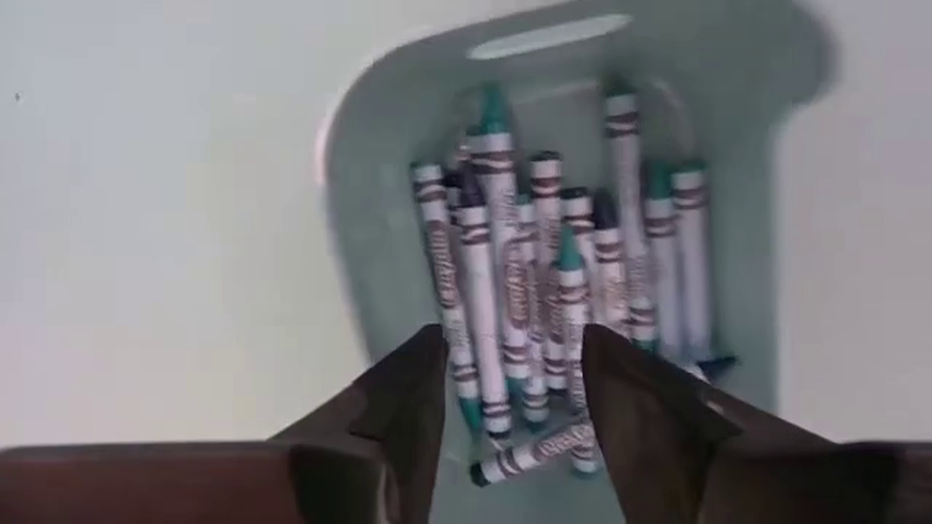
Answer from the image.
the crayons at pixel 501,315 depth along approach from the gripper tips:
1.2 in
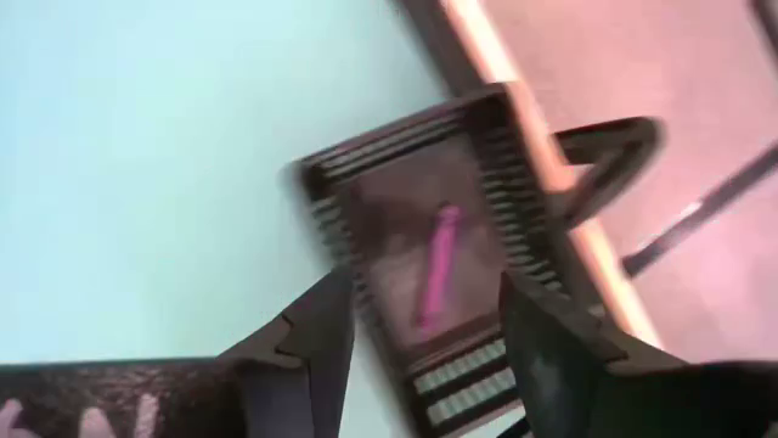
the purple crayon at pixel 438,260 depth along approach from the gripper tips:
4.6 in
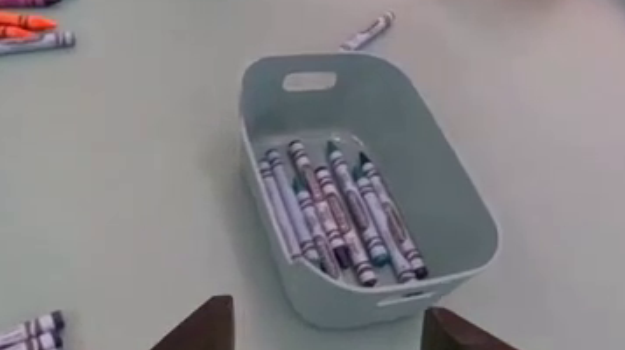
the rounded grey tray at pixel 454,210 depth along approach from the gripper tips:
7.5 in
